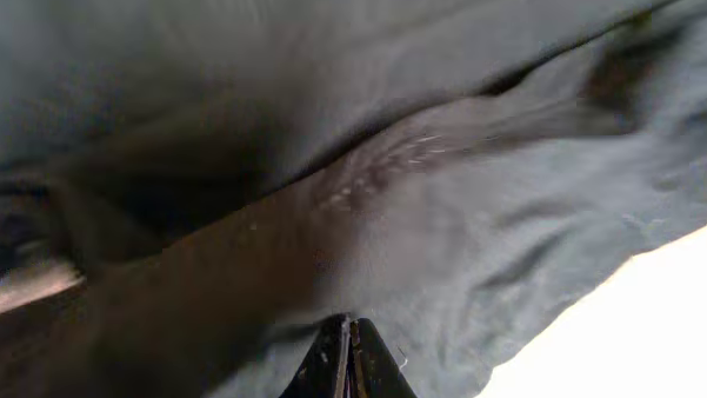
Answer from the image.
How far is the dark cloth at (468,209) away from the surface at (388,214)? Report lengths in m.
0.039 m.
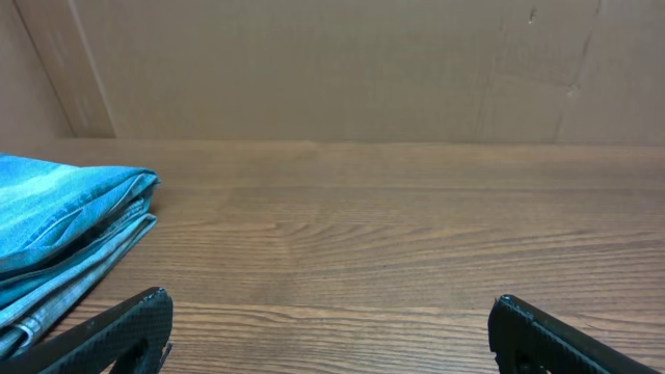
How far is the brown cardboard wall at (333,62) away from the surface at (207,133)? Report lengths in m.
0.267 m.
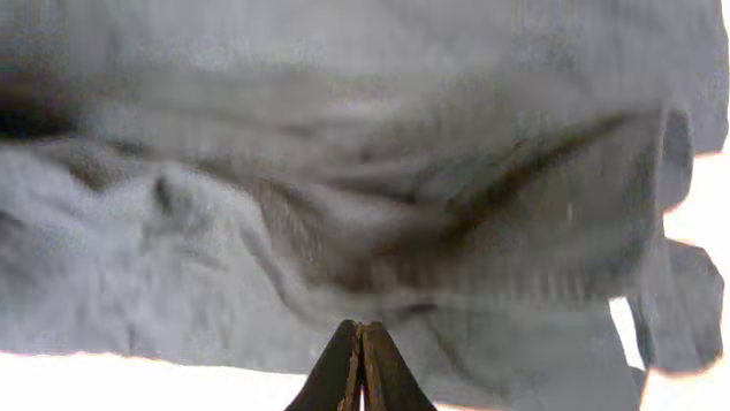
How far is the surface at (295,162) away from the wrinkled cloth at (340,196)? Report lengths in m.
0.032 m.
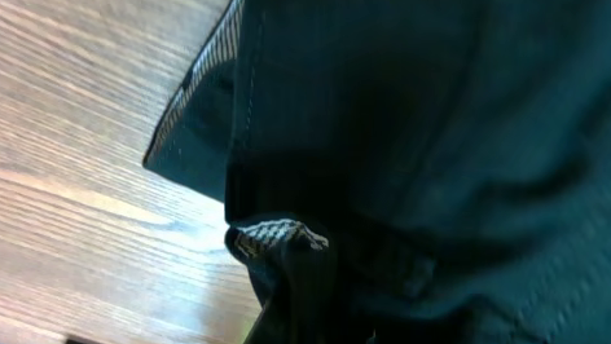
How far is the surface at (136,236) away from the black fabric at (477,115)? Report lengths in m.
0.197 m.
